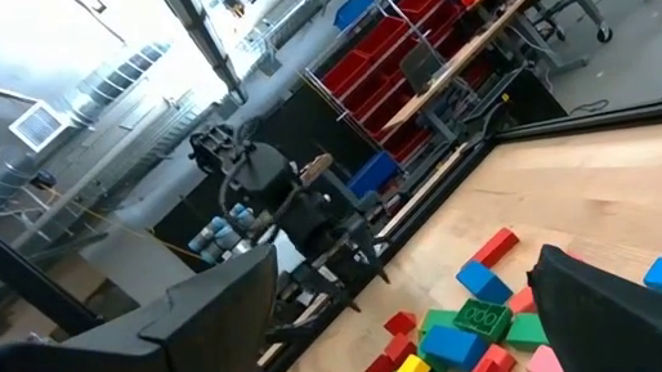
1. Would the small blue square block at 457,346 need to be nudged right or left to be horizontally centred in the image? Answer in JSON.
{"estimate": "left"}
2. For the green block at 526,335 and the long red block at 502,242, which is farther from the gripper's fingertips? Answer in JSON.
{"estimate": "long red block"}
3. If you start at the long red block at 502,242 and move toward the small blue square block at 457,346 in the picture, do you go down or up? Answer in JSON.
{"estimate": "down"}
